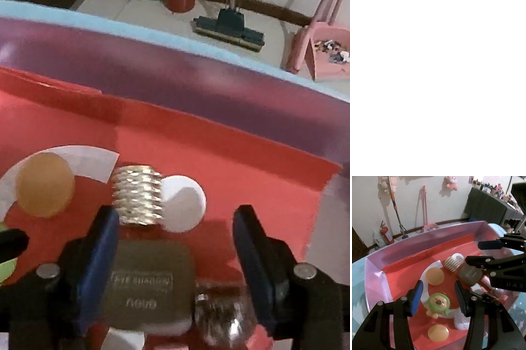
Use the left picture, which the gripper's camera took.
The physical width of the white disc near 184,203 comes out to 0.024 m.
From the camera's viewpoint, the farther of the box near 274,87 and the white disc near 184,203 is the white disc.
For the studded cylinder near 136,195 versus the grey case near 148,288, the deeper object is the studded cylinder.
